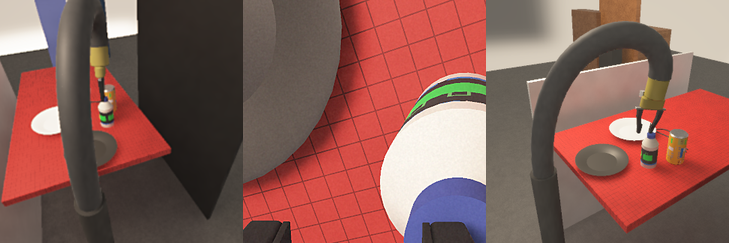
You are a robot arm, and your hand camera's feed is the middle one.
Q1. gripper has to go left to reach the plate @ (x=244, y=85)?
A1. Yep.

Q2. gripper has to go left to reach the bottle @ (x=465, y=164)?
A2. Nope.

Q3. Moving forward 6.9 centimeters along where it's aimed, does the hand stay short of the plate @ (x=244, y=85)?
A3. Yep.

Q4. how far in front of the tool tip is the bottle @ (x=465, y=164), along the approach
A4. Approx. 23 millimeters.

